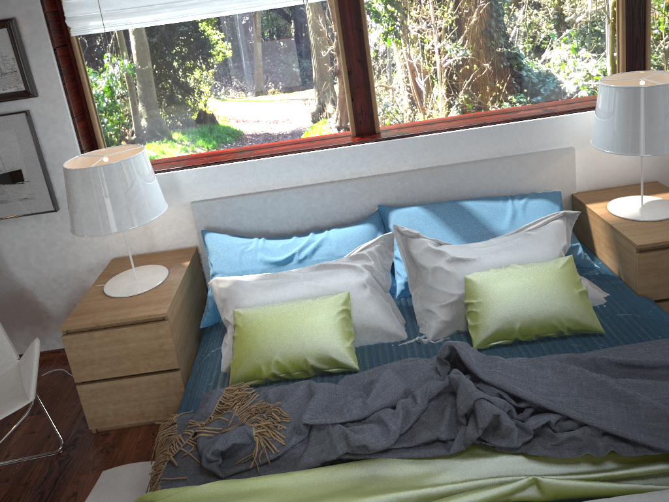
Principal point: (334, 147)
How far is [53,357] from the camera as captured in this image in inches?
117

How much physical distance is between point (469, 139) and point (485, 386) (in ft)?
4.35

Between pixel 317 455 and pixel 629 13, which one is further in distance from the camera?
pixel 629 13

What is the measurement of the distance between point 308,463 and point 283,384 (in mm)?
457

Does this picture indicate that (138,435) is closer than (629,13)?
Yes

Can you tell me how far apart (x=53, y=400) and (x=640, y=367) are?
8.06ft

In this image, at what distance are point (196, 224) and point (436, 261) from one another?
1.19m

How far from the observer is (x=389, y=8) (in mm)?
2713

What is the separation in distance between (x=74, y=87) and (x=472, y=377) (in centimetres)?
217

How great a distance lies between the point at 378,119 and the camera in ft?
9.30

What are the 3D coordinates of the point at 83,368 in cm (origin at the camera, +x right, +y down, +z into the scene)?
(-100, 88, 228)

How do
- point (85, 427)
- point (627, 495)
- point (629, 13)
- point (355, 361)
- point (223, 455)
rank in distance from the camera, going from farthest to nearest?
point (629, 13), point (85, 427), point (355, 361), point (223, 455), point (627, 495)

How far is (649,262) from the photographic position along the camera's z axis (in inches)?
88.3

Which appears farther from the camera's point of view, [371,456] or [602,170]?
[602,170]

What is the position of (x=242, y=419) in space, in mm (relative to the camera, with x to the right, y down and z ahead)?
(-291, 862, 1809)

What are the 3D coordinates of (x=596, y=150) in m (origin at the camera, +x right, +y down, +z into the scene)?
(1.28, 0.02, 2.78)

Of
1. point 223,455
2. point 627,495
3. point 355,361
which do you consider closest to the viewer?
point 627,495

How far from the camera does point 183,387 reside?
2.32 meters

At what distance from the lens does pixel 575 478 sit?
4.73 ft

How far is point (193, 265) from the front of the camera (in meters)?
2.70

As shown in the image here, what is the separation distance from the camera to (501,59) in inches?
110

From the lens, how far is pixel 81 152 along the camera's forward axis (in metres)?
2.72

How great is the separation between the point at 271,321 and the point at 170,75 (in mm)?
1308
